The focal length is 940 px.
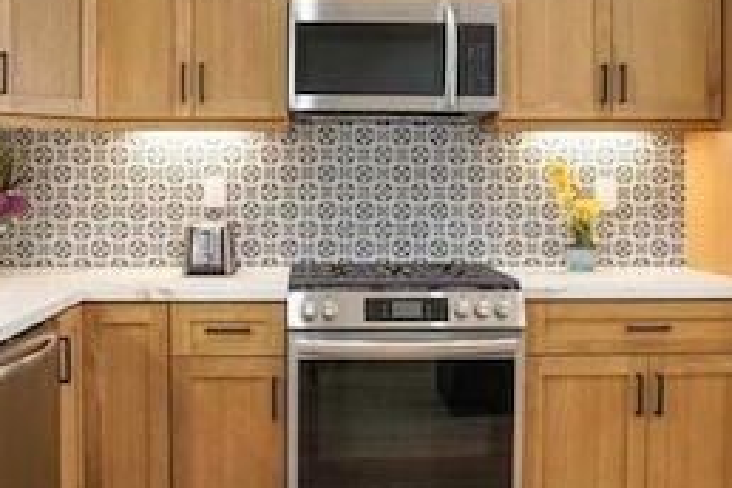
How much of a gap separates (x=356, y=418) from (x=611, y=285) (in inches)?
37.9

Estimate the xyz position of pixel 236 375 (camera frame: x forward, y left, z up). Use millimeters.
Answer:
(3042, 420, -427)

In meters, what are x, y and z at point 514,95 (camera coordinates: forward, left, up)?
(3.34, -0.52, 0.53)

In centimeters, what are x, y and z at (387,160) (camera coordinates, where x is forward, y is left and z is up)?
(362, -8, 32)

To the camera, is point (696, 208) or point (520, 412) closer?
point (520, 412)

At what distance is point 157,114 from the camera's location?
328cm

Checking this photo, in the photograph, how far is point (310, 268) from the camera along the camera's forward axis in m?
3.42

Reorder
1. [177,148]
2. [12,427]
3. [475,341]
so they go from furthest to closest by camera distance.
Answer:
[177,148] → [475,341] → [12,427]

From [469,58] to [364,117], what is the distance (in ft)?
1.67

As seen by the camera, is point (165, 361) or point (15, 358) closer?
point (15, 358)

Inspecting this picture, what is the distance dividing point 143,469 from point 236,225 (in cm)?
100

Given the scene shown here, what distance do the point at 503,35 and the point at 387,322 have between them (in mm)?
1111

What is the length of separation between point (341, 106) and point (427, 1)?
0.47 meters

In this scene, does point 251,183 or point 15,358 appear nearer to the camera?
point 15,358

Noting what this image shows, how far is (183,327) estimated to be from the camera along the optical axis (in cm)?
303

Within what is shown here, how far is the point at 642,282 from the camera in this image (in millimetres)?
3250

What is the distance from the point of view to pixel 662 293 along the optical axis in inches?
123

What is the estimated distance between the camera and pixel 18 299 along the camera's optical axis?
2.63m

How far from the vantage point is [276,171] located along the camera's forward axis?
3600 millimetres

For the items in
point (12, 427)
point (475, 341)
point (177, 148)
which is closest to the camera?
point (12, 427)

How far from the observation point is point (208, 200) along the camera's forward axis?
3555 millimetres

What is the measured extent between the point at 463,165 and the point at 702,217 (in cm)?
91

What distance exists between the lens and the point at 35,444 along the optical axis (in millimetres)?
2480
